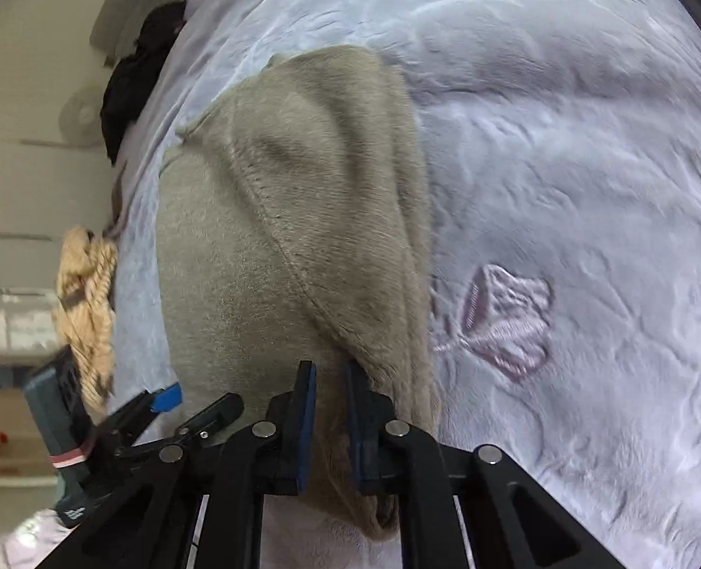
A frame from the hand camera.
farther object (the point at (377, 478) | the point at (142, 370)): The point at (142, 370)
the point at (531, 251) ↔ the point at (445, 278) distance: 4 centimeters
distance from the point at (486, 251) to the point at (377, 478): 9 centimeters
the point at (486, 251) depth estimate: 11 centimeters
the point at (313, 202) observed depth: 12 centimeters
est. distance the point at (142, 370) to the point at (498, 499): 55 centimeters
